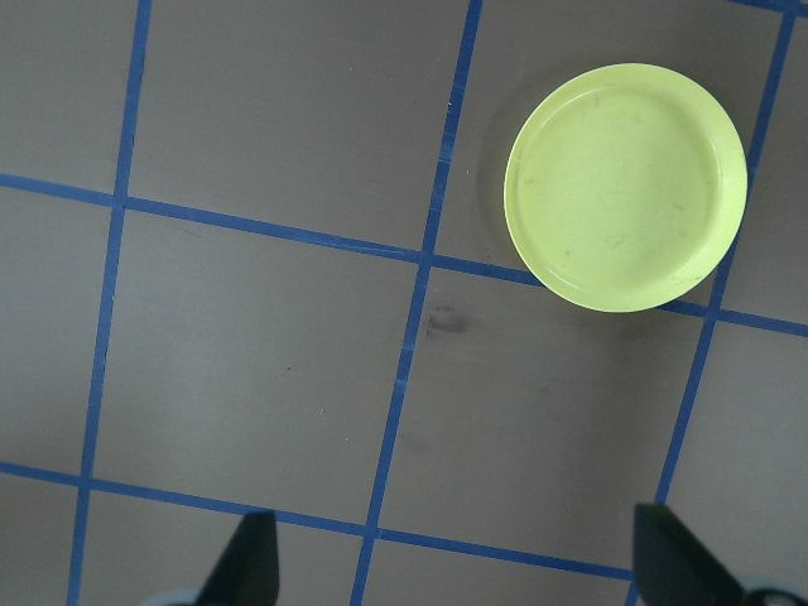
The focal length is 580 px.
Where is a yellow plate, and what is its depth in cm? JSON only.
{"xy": [626, 171], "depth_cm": 45.3}
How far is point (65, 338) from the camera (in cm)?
47.3
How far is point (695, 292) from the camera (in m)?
0.47
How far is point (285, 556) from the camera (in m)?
0.51
